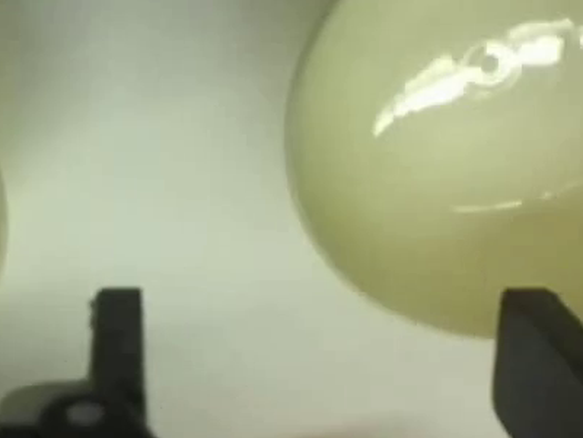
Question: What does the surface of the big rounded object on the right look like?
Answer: It looks smooth and glossy, with bright white reflections near the top.

Question: the spot at (143,167) or the point at (330,435) nearer to camera
Answer: The spot at (143,167)

Question: Given 4 inches, is the point at (439,222) nearer the camera than that? Answer yes or no.
Answer: No

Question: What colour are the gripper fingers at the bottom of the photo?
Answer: The gripper fingers are black or very dark grey.

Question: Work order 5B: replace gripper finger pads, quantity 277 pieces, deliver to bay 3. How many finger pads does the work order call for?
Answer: The work order calls for 277 pieces.

Question: From where this photo was taken, how far away is the point at (187,381)? In inches, please.
Answer: About 9.7 inches

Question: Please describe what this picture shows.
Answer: A close-up view from a gripper shows a shiny, rounded, pale yellow-green object on a whitish surface, with two gripper fingers at the bottom and the edge of something similar in colour at the far left.

